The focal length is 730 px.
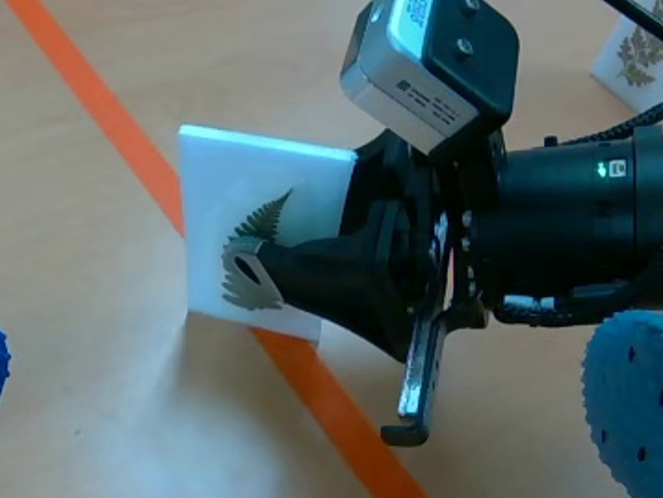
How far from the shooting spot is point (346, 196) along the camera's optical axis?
0.26m

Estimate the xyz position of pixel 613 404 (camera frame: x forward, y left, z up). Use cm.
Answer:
(10.7, -4.0, -2.2)

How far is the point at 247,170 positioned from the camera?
266 millimetres

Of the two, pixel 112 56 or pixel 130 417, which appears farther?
pixel 112 56

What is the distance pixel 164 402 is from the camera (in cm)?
30.1

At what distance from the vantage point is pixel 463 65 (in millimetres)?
204

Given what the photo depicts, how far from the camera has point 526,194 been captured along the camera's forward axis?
0.23 metres

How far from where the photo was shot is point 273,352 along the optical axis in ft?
1.07

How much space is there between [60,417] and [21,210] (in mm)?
118

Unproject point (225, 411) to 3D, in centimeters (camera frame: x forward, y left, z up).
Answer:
(30.2, 4.5, -6.9)

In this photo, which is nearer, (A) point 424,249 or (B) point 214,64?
(A) point 424,249

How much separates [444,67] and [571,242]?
6.6 centimetres

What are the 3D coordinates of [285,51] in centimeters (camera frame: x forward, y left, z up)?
(46.2, 3.0, 12.2)

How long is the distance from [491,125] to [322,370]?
151 millimetres

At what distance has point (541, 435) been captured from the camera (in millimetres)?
321

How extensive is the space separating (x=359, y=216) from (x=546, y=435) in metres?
0.14

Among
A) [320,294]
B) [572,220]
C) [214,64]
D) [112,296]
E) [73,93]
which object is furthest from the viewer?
[214,64]

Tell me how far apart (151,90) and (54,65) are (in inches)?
2.38

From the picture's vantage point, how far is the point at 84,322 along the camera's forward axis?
318 mm

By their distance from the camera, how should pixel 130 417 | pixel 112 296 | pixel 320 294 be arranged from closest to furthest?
1. pixel 320 294
2. pixel 130 417
3. pixel 112 296

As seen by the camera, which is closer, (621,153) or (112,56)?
(621,153)

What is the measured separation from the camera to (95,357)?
12.13 inches

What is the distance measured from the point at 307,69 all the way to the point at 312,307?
0.759ft
